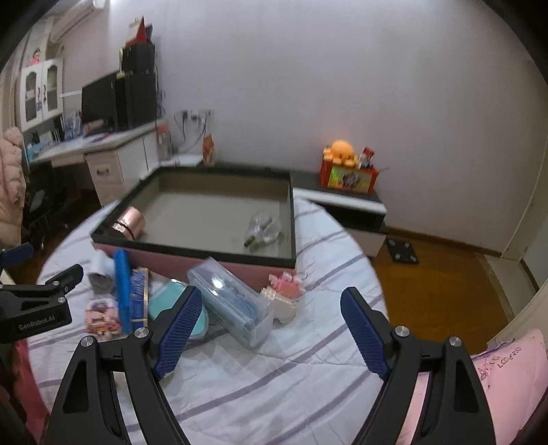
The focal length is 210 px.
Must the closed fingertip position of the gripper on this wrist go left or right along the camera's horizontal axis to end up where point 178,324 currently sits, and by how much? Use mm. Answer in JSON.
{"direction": "left", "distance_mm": 41}

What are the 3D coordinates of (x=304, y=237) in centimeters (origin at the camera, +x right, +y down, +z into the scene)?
(5.4, 0.4, 32.9)

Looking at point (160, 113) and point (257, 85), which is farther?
point (160, 113)

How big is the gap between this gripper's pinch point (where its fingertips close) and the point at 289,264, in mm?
94

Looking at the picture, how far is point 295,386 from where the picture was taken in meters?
0.160

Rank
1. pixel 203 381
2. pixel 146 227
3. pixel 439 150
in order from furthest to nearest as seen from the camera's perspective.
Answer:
pixel 439 150 > pixel 146 227 > pixel 203 381

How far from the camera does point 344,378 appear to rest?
0.539 ft

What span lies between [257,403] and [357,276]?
20.8 centimetres

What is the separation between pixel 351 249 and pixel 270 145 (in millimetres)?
1143

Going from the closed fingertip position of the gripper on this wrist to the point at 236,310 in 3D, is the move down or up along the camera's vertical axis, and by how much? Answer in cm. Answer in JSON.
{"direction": "down", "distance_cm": 2.9}

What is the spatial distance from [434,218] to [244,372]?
75.73 inches

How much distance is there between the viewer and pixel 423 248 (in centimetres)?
146.8

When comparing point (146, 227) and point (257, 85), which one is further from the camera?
point (257, 85)

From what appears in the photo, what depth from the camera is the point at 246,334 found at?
0.171 m

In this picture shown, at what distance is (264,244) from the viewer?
0.305 metres

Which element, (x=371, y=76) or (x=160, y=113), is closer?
(x=371, y=76)

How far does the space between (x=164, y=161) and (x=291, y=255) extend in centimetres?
135.4

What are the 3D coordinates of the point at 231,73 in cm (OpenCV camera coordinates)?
(-23.4, -98.7, 99.7)

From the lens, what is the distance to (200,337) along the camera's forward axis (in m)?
0.177

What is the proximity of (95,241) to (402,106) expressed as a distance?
1.561 meters

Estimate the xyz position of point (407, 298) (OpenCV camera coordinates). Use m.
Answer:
(0.850, 0.393, 1.061)

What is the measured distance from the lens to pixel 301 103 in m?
1.088

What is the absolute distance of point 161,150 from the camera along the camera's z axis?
1.215 m

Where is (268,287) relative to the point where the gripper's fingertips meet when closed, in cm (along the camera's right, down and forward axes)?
(-0.3, 1.9, 9.0)

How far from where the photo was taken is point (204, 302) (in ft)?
0.650

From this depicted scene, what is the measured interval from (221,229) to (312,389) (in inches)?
10.11

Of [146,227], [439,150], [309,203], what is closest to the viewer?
[146,227]
